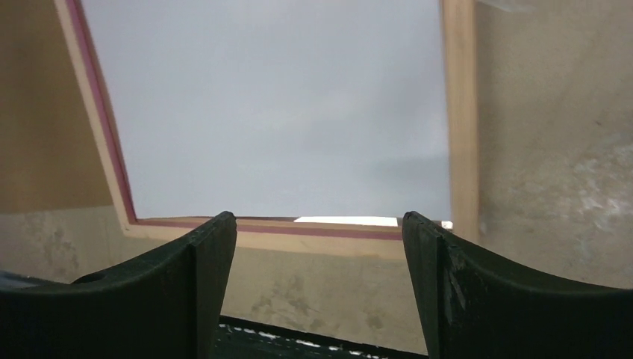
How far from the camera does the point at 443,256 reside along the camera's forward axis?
0.101m

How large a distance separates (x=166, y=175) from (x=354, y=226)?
191mm

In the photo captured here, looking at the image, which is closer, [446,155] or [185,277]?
[185,277]

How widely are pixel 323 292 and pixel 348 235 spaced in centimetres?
7.1

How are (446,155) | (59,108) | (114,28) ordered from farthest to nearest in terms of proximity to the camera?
(59,108) > (114,28) > (446,155)

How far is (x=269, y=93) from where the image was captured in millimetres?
241

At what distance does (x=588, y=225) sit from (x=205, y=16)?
0.292 metres

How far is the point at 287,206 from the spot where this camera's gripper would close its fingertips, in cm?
11.5

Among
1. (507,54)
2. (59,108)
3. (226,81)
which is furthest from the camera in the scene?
(59,108)

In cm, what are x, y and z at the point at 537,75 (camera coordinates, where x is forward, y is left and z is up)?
(17.4, -11.7, 6.0)

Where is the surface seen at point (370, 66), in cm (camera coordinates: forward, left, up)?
(20.6, -3.1, 7.5)

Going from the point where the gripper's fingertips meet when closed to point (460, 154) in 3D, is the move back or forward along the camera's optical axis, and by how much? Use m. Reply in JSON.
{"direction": "forward", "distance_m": 0.033}

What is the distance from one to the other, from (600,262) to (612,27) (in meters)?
0.127

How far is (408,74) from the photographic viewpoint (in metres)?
0.198

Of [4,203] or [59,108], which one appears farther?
[4,203]

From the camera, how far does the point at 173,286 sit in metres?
0.087

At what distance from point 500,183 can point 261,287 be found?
0.720ft

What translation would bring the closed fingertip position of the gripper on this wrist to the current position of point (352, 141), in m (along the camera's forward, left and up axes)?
(0.076, -0.022, 0.045)

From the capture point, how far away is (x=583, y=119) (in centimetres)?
17.1

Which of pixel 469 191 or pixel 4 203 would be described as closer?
pixel 469 191

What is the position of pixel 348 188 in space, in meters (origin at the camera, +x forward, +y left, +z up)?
(0.237, -0.019, -0.003)

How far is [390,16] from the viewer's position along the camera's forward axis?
0.193 m

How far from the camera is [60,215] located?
1.354ft

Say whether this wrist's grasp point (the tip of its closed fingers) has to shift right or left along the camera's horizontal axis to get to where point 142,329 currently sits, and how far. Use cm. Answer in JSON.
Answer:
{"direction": "left", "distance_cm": 3.9}

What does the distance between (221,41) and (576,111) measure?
9.32 inches

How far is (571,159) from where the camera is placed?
17.8 centimetres

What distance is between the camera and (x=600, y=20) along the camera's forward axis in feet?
0.518
